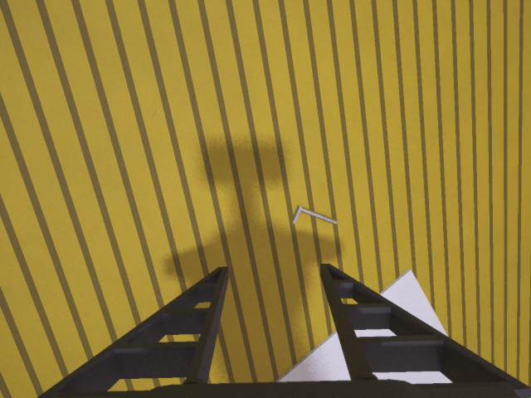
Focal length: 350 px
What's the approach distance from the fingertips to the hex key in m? Something like 0.088 metres.
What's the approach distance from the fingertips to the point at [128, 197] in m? Something like 0.057 metres.
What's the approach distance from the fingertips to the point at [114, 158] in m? Something like 0.057 metres.
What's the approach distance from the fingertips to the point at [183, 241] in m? Something like 0.065 metres.
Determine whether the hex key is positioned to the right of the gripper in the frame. yes
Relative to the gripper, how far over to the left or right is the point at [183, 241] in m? That's 0.054 metres to the left.
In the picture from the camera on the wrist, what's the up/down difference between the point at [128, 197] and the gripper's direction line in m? Offset is 0.017 metres up.
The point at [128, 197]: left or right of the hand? Hmm, left.
